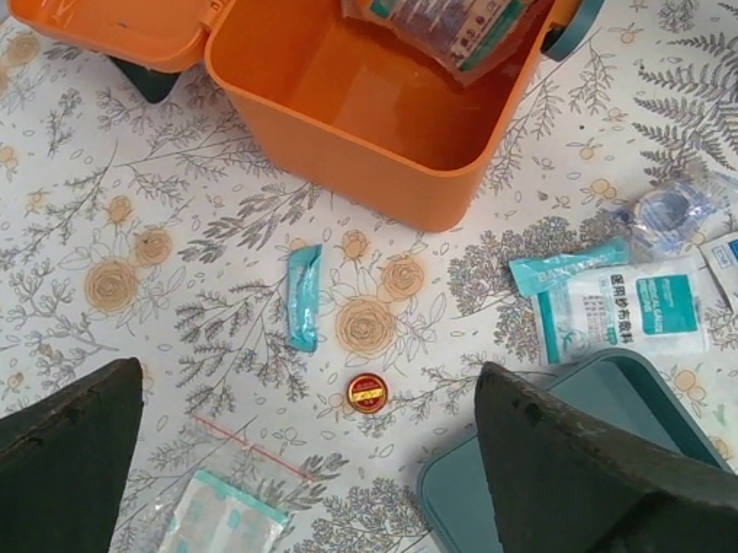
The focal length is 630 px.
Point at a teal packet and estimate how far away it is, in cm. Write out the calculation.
Position in the image: (307, 257)
Endpoints: (301, 350), (304, 247)
Span in the image = √((304 − 301)² + (350 − 247)²) = 103 px
Real span ≈ 6.9 cm
Depth = focal length × real span / span in the image = 630 × 6.9 / 103 = 42.2 cm
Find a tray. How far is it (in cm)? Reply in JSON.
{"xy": [615, 388], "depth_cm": 38.3}
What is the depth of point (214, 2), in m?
0.325
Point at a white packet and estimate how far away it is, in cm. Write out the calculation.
Position in the image: (623, 305)
Endpoints: (538, 326), (705, 302)
Span in the image = √((705 − 538)² + (326 − 302)²) = 169 px
Real span ≈ 10.2 cm
Depth = focal length × real span / span in the image = 630 × 10.2 / 169 = 38.0 cm
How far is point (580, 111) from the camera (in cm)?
41.8
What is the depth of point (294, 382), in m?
0.413
